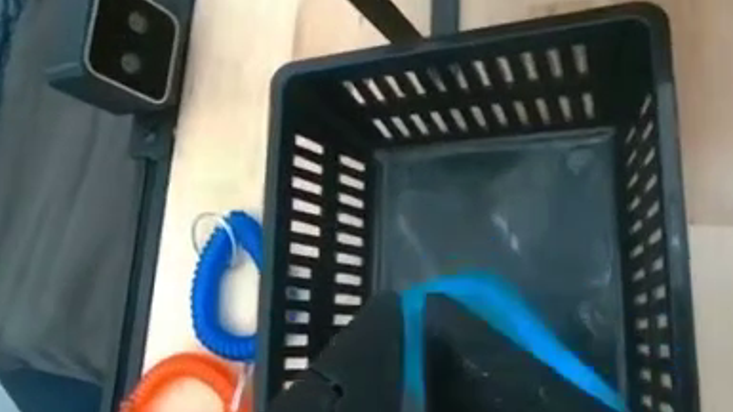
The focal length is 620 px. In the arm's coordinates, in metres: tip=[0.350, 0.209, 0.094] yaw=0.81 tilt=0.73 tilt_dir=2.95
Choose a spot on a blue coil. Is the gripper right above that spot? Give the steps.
Blue coil: pixel (233, 346)
Going straight down, the gripper lands at: (531, 335)
Gap right in the image ≈ -0.112 m
Gap up in the image ≈ -0.003 m
Image right, in the arm's axes = (cos(yaw), sin(yaw)) = (cos(0.81), sin(0.81)) = (0.689, 0.724)
Image up, in the arm's axes = (-sin(yaw), cos(yaw)) = (-0.724, 0.689)
Move = gap right * image right + gap up * image up = -0.112 * (0.689, 0.724) + (-0.003) * (-0.724, 0.689) = (-0.075, -0.083) m
New position = tip + move = (0.350, 0.209) + (-0.075, -0.083) = (0.275, 0.126) m
Length of the move = sqrt((-0.075)^2 + (-0.083)^2) = 0.112 m
Lined up (within 0.02 m)? 0.112 >= 0.02, so no
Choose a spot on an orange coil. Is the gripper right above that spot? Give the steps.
Orange coil: pixel (189, 365)
Going straight down, the gripper lands at: (531, 335)
Gap right in the image ≈ -0.135 m
Gap up in the image ≈ -0.011 m
Image right, in the arm's axes = (cos(yaw), sin(yaw)) = (cos(0.81), sin(0.81)) = (0.689, 0.724)
Image up, in the arm's axes = (-sin(yaw), cos(yaw)) = (-0.724, 0.689)
Move = gap right * image right + gap up * image up = -0.135 * (0.689, 0.724) + (-0.011) * (-0.724, 0.689) = (-0.085, -0.105) m
New position = tip + move = (0.350, 0.209) + (-0.085, -0.105) = (0.265, 0.104) m
Length of the move = sqrt((-0.085)^2 + (-0.105)^2) = 0.135 m
Lined up (within 0.02 m)? 0.135 >= 0.02, so no
